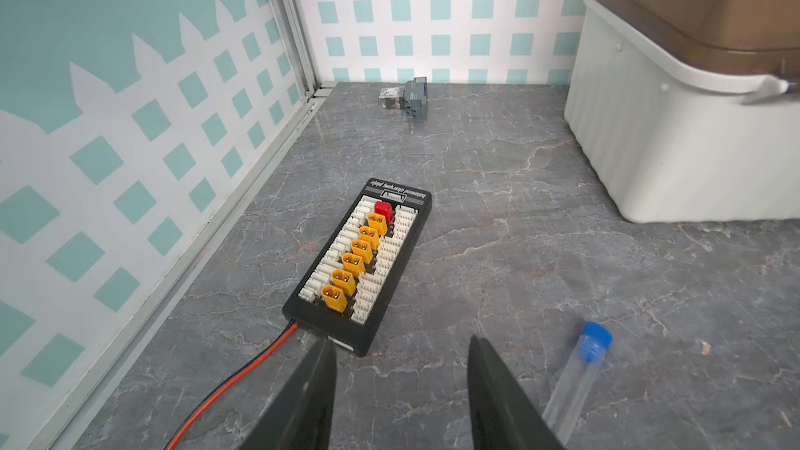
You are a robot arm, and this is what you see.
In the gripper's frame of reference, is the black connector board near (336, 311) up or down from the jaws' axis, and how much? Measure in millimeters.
92 millimeters down
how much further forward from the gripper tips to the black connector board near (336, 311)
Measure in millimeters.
~100 millimeters
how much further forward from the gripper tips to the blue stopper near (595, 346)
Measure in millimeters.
~69 millimeters
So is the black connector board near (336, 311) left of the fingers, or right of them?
Left
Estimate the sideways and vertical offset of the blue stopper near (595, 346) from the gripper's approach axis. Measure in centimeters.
12 centimeters right; 9 centimeters down
